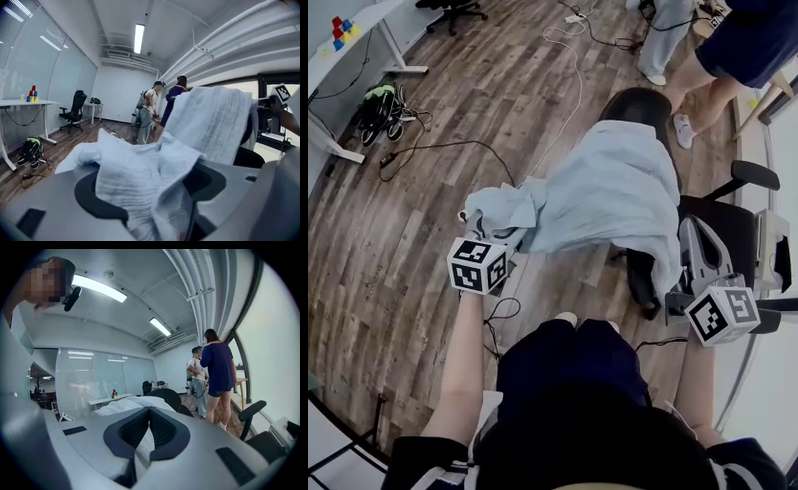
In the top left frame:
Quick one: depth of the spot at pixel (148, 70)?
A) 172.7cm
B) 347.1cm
B)
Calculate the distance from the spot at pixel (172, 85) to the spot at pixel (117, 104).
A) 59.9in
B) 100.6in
B)
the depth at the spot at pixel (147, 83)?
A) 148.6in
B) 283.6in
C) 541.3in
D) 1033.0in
A)
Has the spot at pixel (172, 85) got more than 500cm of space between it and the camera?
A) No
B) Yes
A)
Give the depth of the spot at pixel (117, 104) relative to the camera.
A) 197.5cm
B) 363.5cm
B)
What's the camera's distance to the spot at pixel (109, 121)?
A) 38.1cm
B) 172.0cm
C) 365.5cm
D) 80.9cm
C)
